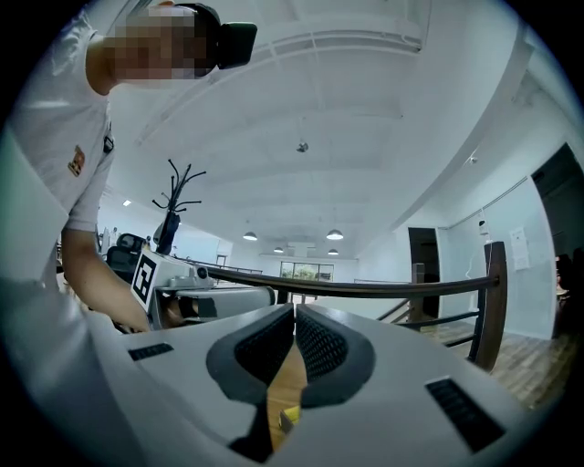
How far would I have to move to get from the black coat stand at pixel (172, 195) to the point at (288, 145) in a straight line in cm? Answer: around 285 centimeters
Which one is less deep in the scene, the point at (222, 204) or the black coat stand at pixel (172, 195)? Answer: the black coat stand at pixel (172, 195)
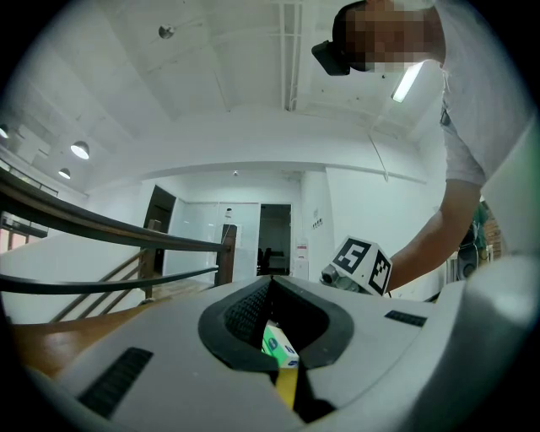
How far would I have to move to get from the point at (259, 200) to the point at (238, 204) in a straight line in cm? Answer: around 72 centimeters
Which one is less deep in the scene, the point at (238, 204) or the point at (357, 231)? Answer: the point at (357, 231)
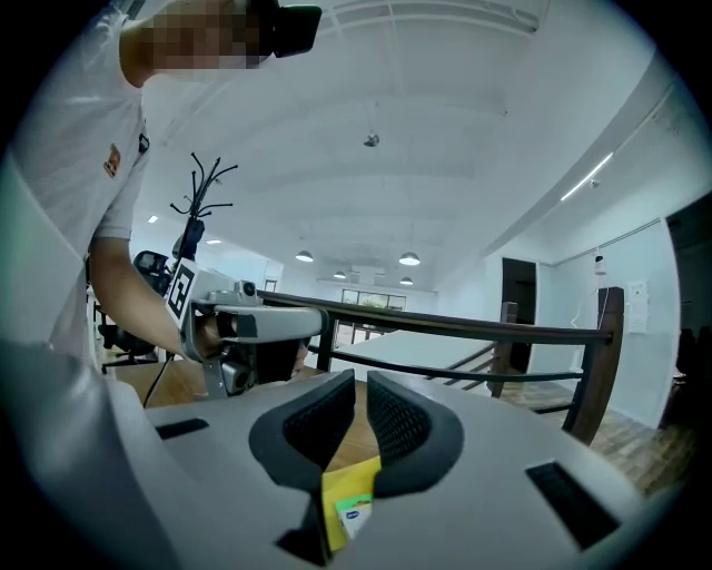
How far would I have to move to get from the point at (504, 261) to the point at (395, 350) in a straight line in cm? Answer: around 312 centimeters
Which one is less deep in the scene, the point at (344, 184) or the point at (439, 351)? Answer: the point at (439, 351)
